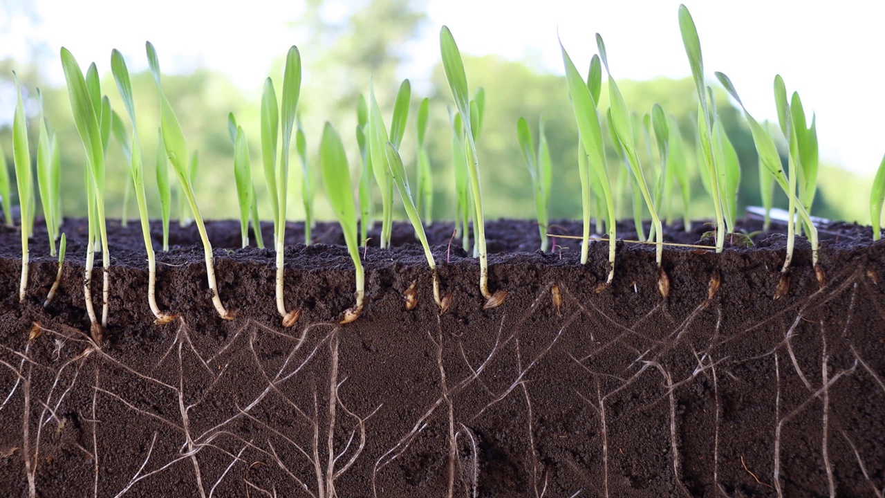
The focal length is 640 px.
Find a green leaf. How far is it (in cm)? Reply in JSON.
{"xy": [270, 145], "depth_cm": 22.9}
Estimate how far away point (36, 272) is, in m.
0.24
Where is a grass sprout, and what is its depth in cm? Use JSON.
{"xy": [471, 161], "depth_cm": 23.1}
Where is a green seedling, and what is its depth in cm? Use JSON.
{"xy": [95, 167], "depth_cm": 23.6}
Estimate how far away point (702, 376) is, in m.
0.24
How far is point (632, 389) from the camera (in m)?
0.24
